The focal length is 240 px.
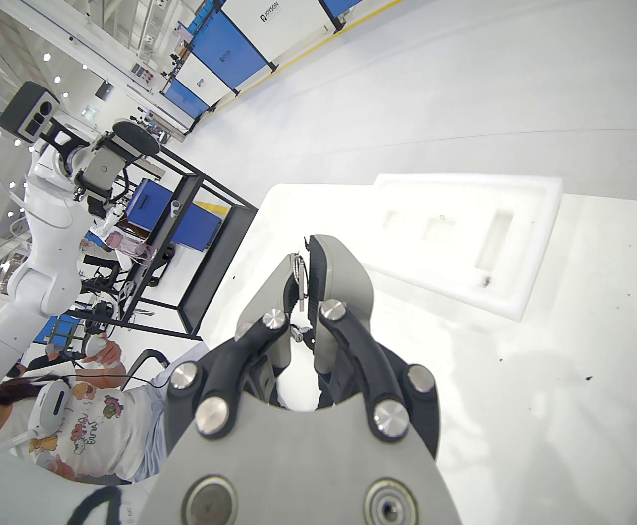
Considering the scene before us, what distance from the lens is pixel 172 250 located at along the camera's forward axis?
3203 mm

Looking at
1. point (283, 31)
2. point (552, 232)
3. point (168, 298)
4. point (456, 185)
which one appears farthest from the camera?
point (283, 31)

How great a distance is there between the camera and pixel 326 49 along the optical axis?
2540 mm

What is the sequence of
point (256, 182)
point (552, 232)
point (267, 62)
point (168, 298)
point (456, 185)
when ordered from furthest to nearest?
point (267, 62) > point (168, 298) > point (256, 182) > point (456, 185) > point (552, 232)

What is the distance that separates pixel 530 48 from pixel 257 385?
5.919 feet

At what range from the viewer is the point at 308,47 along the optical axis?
2.91 metres

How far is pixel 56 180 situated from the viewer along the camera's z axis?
14.72 inches

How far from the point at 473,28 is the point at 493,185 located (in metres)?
1.75

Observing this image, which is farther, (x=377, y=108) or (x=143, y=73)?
(x=143, y=73)

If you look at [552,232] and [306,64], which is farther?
[306,64]

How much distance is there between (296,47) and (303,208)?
11.864 feet

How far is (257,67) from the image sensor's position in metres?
3.58

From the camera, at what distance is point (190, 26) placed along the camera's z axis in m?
3.18

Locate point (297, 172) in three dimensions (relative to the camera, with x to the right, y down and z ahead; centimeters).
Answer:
(-10.5, -64.7, 192.4)

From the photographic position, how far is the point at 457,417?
30.5 centimetres

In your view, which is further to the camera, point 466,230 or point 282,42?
point 282,42

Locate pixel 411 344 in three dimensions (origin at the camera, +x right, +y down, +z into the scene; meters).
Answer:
(0.167, 0.153, 0.381)

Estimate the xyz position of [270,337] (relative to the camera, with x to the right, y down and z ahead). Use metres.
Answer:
(-0.013, 0.029, 0.080)

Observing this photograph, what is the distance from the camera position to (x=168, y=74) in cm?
457.1

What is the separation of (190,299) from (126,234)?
0.50 metres

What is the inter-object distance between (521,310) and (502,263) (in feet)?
0.22

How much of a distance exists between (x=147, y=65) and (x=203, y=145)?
2244mm

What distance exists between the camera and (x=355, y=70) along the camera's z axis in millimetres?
1972
